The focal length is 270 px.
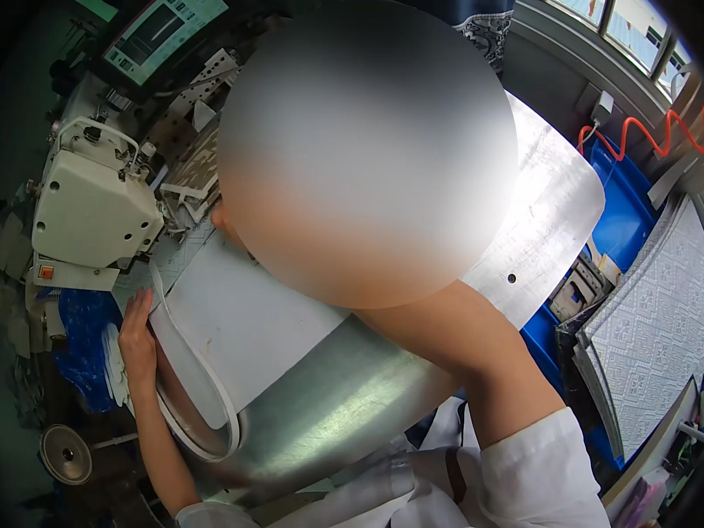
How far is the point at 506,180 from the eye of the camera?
564 mm

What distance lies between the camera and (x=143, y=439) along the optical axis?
0.256 meters

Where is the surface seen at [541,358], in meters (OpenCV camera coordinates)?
(0.279, 0.133, 0.307)

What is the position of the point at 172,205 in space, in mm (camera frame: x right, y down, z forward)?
(-286, -97, 359)

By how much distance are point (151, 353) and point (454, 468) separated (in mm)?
475

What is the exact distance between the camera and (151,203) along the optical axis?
0.831ft

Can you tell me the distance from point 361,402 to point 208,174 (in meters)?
0.480

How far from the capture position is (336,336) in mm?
448

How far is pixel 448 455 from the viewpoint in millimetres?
255

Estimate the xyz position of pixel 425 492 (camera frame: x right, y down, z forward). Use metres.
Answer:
(0.076, 0.222, 0.187)

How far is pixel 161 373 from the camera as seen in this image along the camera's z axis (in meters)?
0.363

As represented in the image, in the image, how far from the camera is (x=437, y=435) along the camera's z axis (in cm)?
40.9

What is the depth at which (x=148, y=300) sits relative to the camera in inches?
14.25

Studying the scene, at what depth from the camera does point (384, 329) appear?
23.8 centimetres
